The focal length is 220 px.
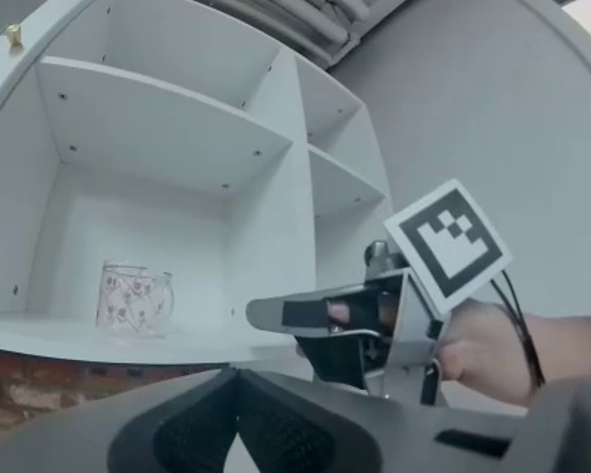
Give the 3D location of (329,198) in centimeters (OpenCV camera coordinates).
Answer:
(8.4, -9.2, 56.0)

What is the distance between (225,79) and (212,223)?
396mm

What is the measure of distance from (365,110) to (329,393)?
2.481 feet

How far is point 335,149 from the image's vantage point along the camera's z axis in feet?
2.314

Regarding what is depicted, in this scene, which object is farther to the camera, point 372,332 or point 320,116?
point 320,116

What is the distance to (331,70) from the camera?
129.0 centimetres

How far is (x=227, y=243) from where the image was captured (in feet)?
1.594

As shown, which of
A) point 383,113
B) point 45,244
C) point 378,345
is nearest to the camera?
point 378,345

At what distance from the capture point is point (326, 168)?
44.3 cm

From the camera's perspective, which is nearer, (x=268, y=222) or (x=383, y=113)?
(x=268, y=222)

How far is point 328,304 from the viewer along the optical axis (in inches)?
5.87

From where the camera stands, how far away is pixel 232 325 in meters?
0.399

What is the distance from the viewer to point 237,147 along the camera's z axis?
0.362 m

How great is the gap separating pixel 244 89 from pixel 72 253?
588mm

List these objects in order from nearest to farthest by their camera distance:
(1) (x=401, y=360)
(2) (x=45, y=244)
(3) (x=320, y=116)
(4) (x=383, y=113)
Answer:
(1) (x=401, y=360)
(2) (x=45, y=244)
(3) (x=320, y=116)
(4) (x=383, y=113)

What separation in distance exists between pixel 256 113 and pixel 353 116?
0.323 m

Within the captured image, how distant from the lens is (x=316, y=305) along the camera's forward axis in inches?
5.96

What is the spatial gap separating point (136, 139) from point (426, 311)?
42.8 centimetres

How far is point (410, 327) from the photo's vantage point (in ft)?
0.399

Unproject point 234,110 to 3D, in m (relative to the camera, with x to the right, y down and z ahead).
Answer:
(-0.079, -0.183, 0.296)

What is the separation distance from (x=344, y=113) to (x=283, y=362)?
69.4 cm

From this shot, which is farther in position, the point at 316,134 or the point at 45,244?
the point at 316,134

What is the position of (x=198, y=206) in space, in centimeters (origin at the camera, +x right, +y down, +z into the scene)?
(-21.3, -7.2, 47.0)
